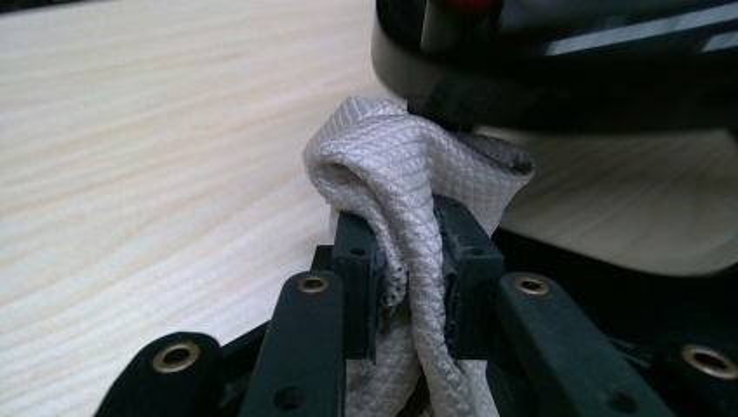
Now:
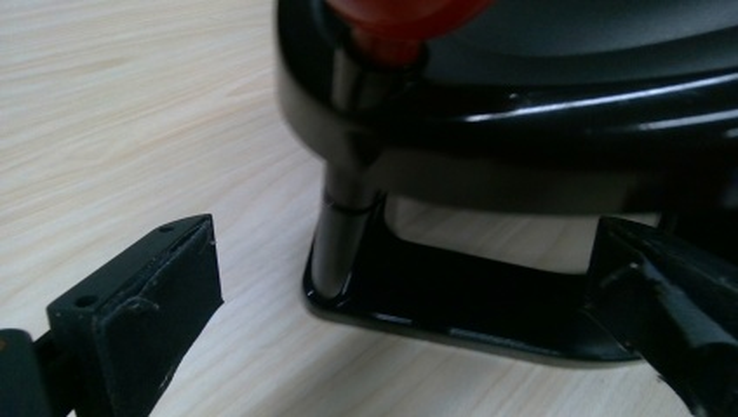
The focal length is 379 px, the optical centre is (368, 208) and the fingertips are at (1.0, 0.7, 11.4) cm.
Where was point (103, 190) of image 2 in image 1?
[217, 153]
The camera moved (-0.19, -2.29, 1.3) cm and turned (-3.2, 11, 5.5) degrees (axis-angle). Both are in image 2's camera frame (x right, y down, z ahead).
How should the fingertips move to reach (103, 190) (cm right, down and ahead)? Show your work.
Match in image 1: (217, 153)
Lens distortion: small
Corrected for the turn = (217, 153) rotated by (3.2, -11, -5.5) degrees = (116, 144)
Shift in y = 144 − 190 = -46 px
Pixels from centre = 144 − 208 = -64 px
Depth = (focal length × move down − pixels from centre × move ahead) / shift = (379 × (-2.29) − (-64) × 1.3) / (-46) = (-867.91 − (-83.2)) / (-46) = -784.71 / (-46) = 17.1 cm
Right of the camera ≈ -12.1 cm
Down from the camera ≈ -0.9 cm
From the fingertips = (right, down, depth) − fingertips = (-12.1, -0.9, 17.1) − (1.0, 0.7, 11.4) = (-13.1, -1.6, 5.7) cm
Is that point where the fingertips would close? no
